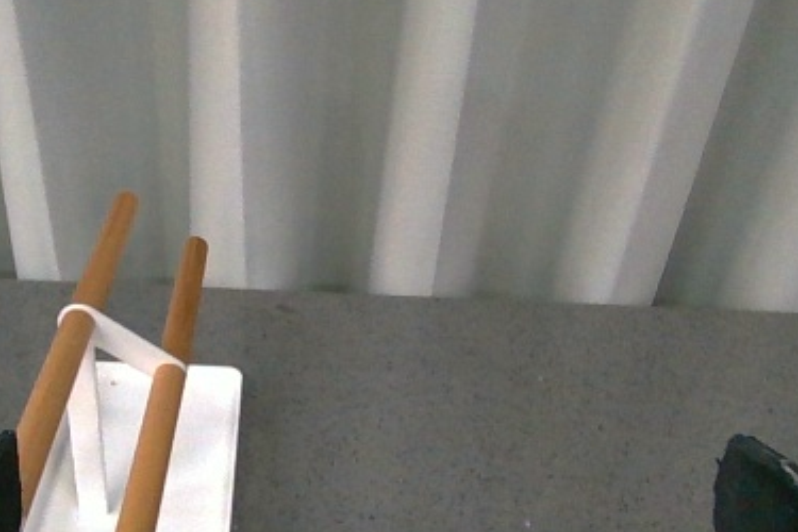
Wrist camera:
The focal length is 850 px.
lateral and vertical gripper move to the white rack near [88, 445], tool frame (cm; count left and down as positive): (11, 22)
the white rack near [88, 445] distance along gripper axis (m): 0.26
